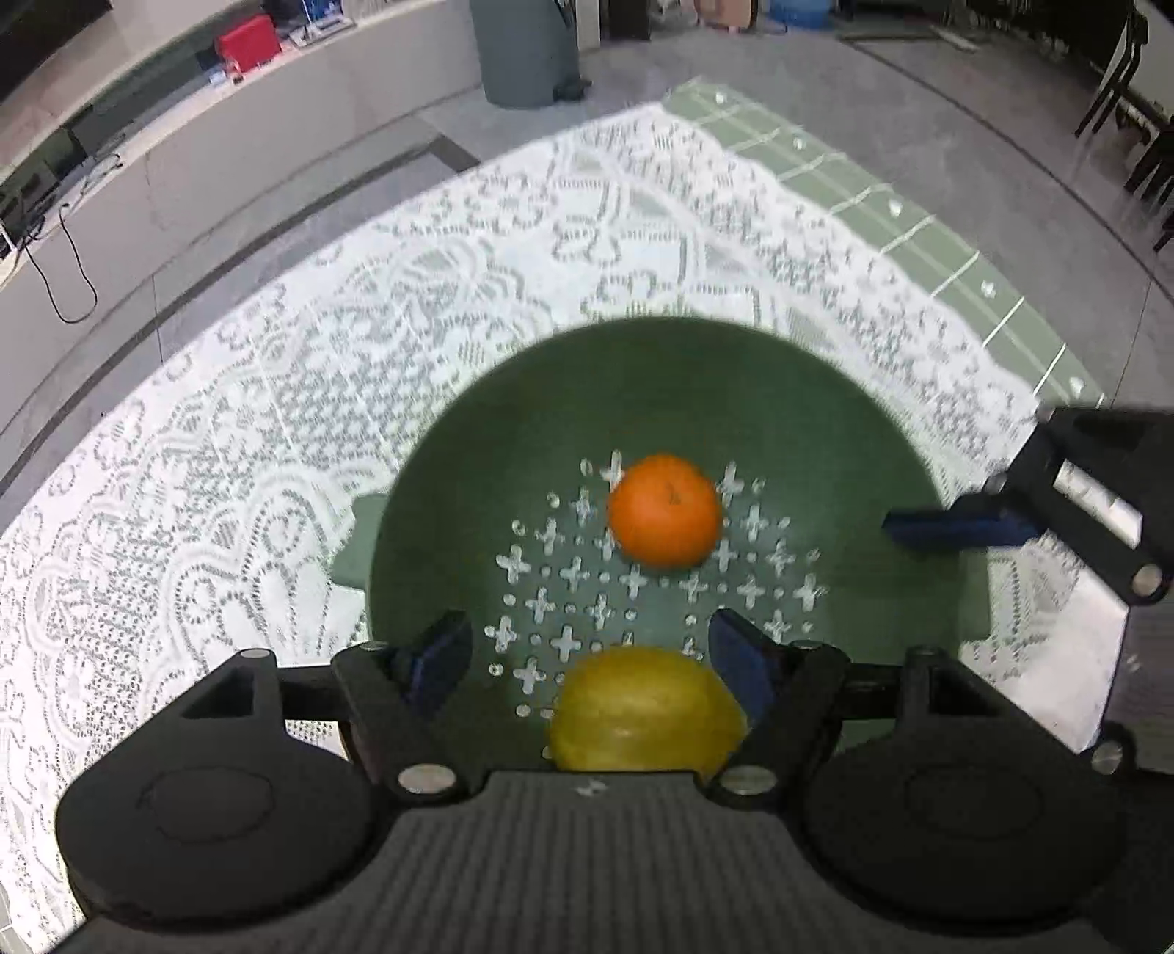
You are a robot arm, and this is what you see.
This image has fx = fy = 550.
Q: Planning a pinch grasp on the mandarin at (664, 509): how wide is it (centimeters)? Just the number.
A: 4.7
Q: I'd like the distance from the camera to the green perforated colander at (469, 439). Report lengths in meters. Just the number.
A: 0.196
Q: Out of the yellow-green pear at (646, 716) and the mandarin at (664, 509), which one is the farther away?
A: mandarin
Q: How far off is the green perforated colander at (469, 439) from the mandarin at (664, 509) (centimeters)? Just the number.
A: 8.0
